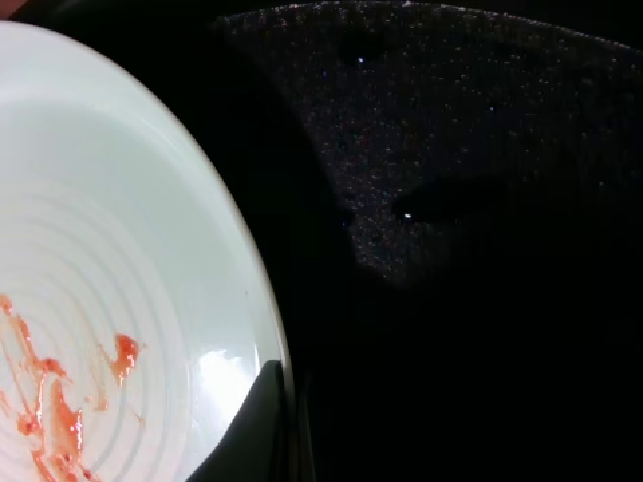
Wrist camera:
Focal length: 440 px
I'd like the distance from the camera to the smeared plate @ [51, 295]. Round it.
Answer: Roughly 4 inches from the viewpoint.
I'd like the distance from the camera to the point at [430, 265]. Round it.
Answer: Roughly 4 inches from the viewpoint.
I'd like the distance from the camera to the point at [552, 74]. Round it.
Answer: Roughly 3 inches from the viewpoint.
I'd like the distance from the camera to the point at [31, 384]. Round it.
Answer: Roughly 5 inches from the viewpoint.
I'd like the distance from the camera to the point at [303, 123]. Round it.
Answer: Roughly 4 inches from the viewpoint.
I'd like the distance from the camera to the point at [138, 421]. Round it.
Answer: Roughly 4 inches from the viewpoint.
